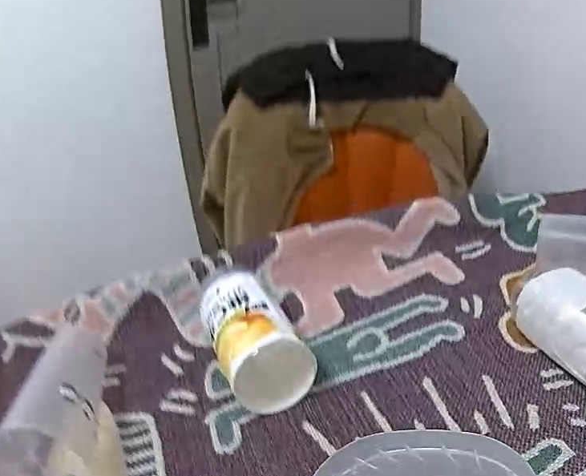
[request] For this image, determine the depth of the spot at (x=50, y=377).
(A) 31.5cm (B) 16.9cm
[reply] (A)
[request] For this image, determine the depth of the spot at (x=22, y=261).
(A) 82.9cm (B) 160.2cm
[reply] (B)
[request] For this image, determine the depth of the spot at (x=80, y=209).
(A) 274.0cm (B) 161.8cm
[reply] (B)
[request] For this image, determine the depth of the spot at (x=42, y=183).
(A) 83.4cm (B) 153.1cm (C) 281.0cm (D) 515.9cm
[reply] (B)
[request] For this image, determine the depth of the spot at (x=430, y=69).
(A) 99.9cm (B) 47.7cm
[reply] (A)
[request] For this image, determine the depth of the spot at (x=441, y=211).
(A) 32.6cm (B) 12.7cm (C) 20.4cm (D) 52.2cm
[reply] (D)
